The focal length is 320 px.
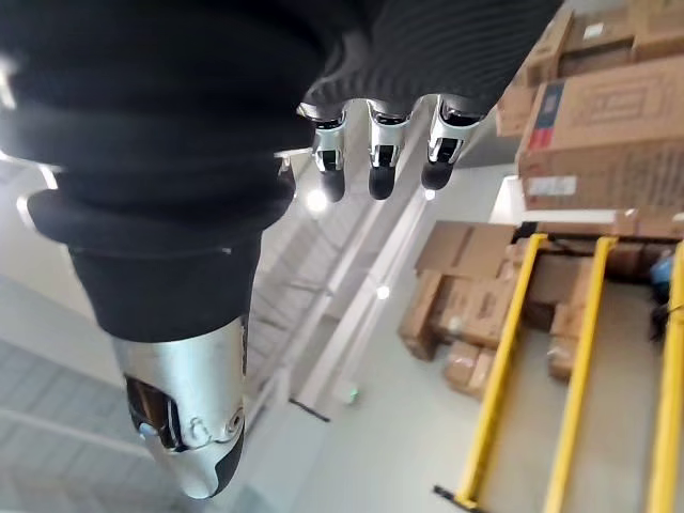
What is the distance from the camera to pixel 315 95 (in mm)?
93

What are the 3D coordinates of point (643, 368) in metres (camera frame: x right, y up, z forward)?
(1.132, -0.362, 1.173)

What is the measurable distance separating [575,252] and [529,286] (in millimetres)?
231

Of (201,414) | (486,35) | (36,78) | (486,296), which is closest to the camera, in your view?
(36,78)

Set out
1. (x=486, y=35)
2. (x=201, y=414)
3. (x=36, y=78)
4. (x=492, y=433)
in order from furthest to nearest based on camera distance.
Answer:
(x=492, y=433) → (x=201, y=414) → (x=486, y=35) → (x=36, y=78)

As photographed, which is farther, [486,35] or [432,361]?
[432,361]

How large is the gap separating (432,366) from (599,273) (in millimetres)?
889

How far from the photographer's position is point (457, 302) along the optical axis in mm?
1621

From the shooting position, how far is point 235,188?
0.060 metres

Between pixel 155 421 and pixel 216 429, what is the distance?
0.019m

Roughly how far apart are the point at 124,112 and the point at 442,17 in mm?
60

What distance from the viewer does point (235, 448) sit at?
125mm

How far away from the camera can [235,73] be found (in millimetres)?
47

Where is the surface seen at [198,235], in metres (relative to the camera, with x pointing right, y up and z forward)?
(-0.026, 0.006, 0.061)

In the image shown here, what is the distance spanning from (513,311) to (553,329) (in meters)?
0.151

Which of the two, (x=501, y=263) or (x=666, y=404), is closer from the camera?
(x=666, y=404)

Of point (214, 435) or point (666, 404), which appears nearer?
point (214, 435)

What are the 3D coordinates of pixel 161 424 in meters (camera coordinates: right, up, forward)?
(-0.054, -0.048, 0.101)

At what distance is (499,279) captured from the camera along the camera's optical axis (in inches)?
61.45

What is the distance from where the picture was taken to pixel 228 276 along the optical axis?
0.243 ft

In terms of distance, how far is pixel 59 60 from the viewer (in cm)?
4.2

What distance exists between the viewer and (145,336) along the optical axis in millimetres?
75

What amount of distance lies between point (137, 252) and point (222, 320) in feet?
0.092
